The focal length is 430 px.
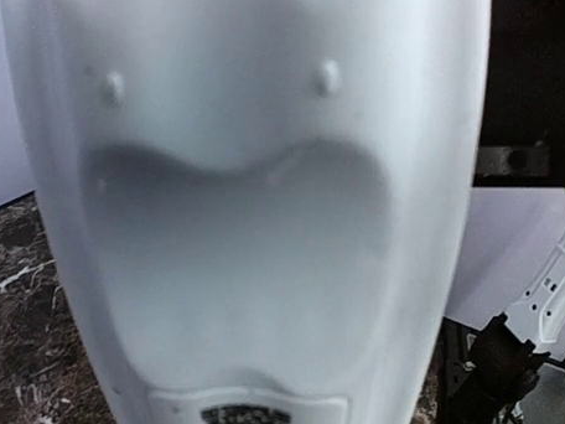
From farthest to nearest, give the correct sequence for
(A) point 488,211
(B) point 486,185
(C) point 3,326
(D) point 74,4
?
(A) point 488,211 > (C) point 3,326 > (B) point 486,185 > (D) point 74,4

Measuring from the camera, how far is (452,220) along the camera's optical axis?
0.179ft

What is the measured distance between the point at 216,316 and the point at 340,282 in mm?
17

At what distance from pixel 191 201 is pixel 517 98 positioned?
0.098 metres

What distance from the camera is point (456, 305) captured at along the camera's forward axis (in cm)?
68.5

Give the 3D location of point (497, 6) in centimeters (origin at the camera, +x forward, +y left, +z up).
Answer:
(9.2, -5.6, 5.3)

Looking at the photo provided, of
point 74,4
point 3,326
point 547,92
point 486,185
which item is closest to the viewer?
point 74,4

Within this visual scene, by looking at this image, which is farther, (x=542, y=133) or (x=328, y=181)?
(x=542, y=133)

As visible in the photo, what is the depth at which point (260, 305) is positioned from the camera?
0.054 metres

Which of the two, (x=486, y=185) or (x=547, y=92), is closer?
(x=547, y=92)

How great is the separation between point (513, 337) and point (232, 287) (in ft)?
1.482

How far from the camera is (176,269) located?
5.2 centimetres

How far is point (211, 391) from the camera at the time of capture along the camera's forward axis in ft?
0.182

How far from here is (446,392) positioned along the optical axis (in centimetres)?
51.1

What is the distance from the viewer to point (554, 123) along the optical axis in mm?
100

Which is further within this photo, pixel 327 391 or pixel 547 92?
pixel 547 92

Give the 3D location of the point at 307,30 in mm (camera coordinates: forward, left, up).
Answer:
(43, -3, 20)

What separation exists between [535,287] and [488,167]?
355 millimetres

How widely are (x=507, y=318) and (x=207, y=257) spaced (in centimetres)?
45.5

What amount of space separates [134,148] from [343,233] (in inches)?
1.06

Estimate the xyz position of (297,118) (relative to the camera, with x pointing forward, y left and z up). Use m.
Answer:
(0.047, -0.002, 0.010)

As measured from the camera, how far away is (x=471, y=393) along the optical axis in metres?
0.450

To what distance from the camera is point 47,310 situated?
0.439 m
